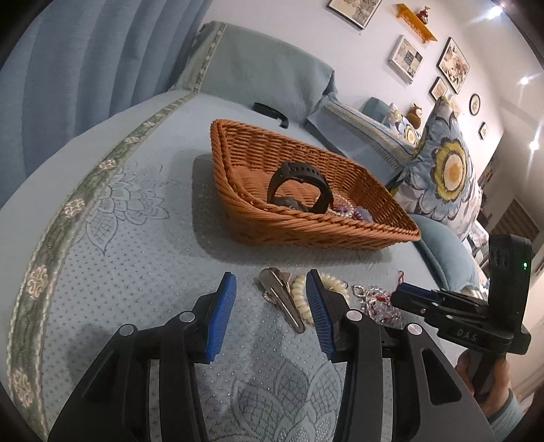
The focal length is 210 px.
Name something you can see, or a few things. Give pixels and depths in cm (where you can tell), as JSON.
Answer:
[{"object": "cream coil tie", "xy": [301, 292]}, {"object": "silver hair clip", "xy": [282, 299], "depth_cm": 15.2}, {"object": "wicker basket", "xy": [258, 217], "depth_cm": 13.1}, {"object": "black band", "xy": [270, 113]}, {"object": "black watch", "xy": [299, 187]}]

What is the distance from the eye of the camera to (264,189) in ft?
0.845

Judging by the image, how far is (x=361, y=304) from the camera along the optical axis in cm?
18.9

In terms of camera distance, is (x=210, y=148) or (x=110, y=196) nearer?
(x=110, y=196)

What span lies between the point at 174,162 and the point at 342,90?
54.61 inches

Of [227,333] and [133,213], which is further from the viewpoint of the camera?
[133,213]

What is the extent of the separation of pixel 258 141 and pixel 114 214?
0.678 ft

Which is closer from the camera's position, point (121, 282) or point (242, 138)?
point (121, 282)

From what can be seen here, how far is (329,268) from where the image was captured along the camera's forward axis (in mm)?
212

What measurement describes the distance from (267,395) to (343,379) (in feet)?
0.206

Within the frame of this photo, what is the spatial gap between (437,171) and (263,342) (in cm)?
57.0

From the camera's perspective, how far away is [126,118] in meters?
0.324

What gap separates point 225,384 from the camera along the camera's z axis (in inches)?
3.72

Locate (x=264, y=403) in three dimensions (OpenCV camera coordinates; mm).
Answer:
(-5, 108, 92)

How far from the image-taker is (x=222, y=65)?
0.811 m

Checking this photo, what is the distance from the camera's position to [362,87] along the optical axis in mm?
1150

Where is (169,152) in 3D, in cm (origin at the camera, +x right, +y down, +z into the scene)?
(-14.5, -10.2, 25.8)

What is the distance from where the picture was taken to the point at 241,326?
129mm
